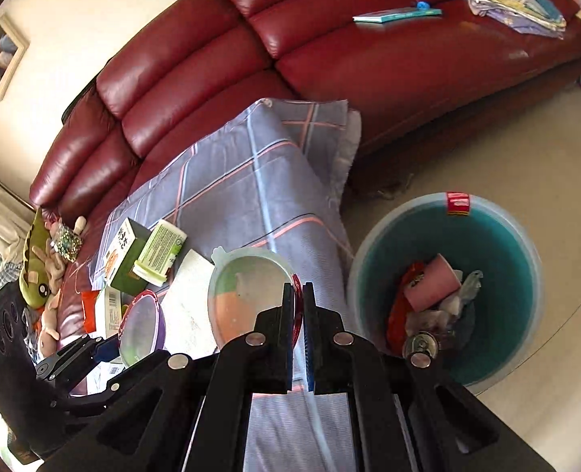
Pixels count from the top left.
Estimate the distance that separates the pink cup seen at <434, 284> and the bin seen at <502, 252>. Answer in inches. 4.9 inches.
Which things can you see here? I can see a black gripper, a checked cloth, small boxes, a round tub with a pink cup and other items inside, soft toys and a red sofa.
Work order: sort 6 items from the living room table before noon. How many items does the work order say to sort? The work order says to sort 6 items.
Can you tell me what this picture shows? A black gripper reaches over a cloth-covered surface with various items on it, next to a round tub on the floor and a dark red sofa.
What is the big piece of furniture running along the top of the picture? A dark red sofa
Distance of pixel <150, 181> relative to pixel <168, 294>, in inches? 16.5 inches.
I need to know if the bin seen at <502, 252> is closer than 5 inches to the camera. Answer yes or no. No.
